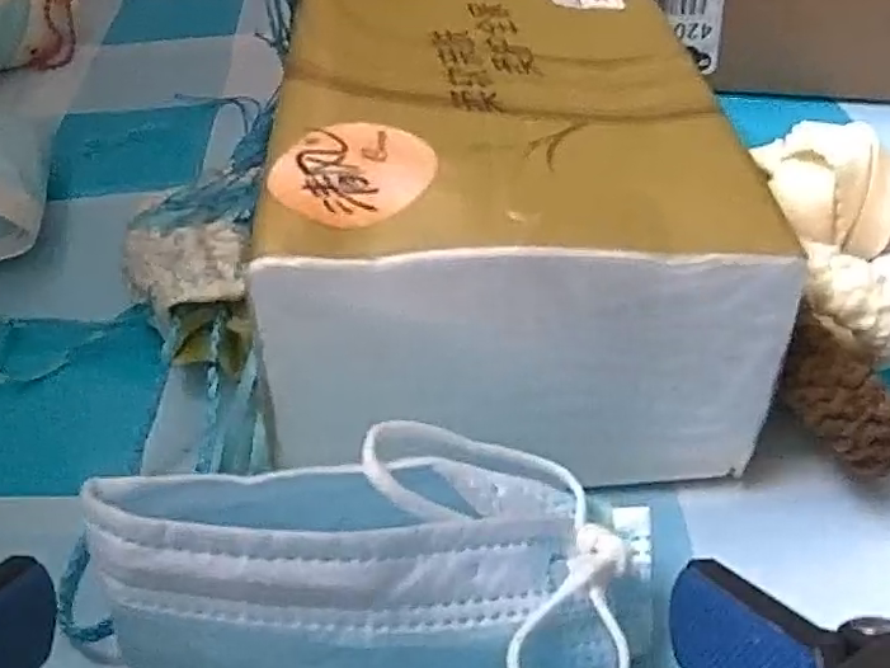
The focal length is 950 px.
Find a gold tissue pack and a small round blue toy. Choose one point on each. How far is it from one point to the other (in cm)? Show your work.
Gold tissue pack: at (503, 202), depth ≈ 15.6 cm
Small round blue toy: at (8, 12), depth ≈ 32.2 cm
Offset across the image ≈ 18.6 cm
Depth offset = 32.2 - 15.6 = 16.6 cm
Straight-line distance = √(offset across the image² + depth offset²) = √(18.6² + 16.6²) = 24.9 cm
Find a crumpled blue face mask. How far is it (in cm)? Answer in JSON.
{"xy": [376, 608], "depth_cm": 12.5}
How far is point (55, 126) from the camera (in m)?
0.31
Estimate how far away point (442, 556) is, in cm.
12.7
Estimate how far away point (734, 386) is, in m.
0.17
